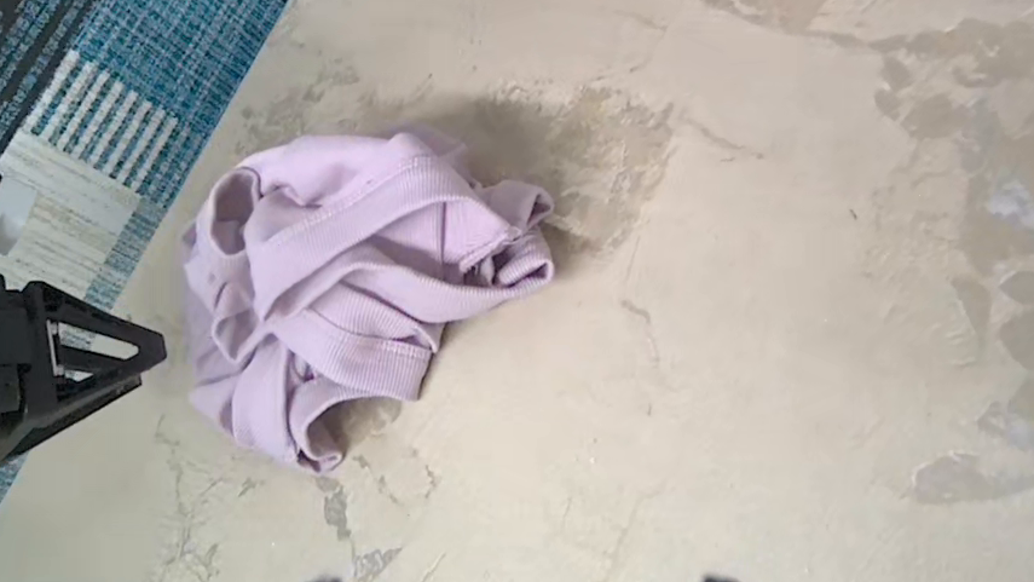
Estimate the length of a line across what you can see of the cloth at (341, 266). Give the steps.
Physical span ~ 13.8 cm
Edges: (248, 158), (428, 365)
Span in the image = sqrt((428 - 248)**2 + (365 - 158)**2) = 274 px
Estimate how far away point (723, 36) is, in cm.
39.0
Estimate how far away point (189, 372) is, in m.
0.524
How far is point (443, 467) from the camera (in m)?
0.370
